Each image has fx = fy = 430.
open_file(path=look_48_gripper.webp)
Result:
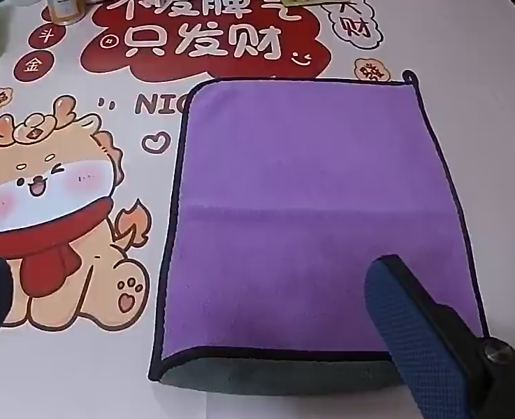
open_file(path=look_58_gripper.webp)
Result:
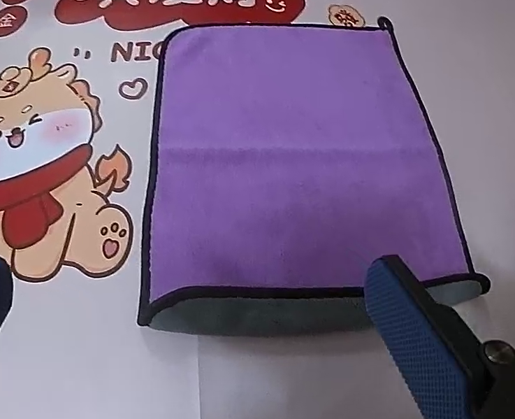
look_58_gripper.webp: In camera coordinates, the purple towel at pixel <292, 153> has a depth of three hundred ninety-eight millimetres.
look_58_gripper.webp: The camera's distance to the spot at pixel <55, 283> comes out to three hundred seventeen millimetres.
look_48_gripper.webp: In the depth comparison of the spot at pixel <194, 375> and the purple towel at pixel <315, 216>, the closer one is the spot at pixel <194, 375>.
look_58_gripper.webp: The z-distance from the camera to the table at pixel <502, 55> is five hundred twenty-eight millimetres.
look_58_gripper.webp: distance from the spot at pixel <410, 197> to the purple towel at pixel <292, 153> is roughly one hundred twenty-two millimetres
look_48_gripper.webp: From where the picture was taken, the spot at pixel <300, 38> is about five hundred fifty-one millimetres away.
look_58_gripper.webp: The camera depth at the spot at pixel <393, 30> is five hundred seven millimetres.
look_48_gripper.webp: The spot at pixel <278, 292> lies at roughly three hundred fifty-seven millimetres from the camera.
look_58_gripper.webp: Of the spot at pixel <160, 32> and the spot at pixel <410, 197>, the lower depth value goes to the spot at pixel <410, 197>.
